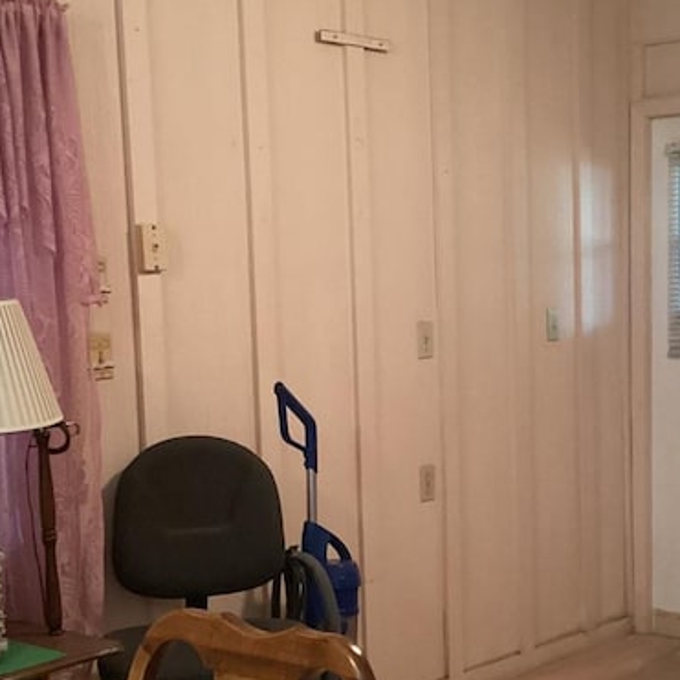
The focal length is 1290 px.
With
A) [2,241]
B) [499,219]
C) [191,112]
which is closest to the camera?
[2,241]

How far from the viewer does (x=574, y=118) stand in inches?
193

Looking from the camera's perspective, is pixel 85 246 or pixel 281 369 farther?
pixel 281 369

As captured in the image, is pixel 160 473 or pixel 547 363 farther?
pixel 547 363

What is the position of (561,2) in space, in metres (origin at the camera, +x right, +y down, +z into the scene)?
(0.83, -1.25, 4.85)

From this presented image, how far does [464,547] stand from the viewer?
452cm

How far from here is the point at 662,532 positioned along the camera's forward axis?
522 centimetres

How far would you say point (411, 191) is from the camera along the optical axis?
432 centimetres

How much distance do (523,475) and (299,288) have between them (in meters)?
1.28

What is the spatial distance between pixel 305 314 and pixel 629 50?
204 cm

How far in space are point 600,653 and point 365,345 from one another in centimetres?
170

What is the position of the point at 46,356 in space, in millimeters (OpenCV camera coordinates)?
(-709, 42, 3194)

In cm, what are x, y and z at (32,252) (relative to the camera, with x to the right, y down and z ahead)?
(-74, -21, 319)

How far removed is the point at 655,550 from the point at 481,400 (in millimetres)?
1227

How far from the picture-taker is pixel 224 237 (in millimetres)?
3768

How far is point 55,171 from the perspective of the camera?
3218 mm

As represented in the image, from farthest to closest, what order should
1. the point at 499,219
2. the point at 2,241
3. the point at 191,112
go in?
the point at 499,219 → the point at 191,112 → the point at 2,241

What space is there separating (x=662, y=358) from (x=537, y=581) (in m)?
1.08

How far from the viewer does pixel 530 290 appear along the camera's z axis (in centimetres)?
475

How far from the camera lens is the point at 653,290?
5174 mm

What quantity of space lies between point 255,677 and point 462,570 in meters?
3.07

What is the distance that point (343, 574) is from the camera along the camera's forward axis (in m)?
3.70

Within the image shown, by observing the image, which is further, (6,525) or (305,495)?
(305,495)
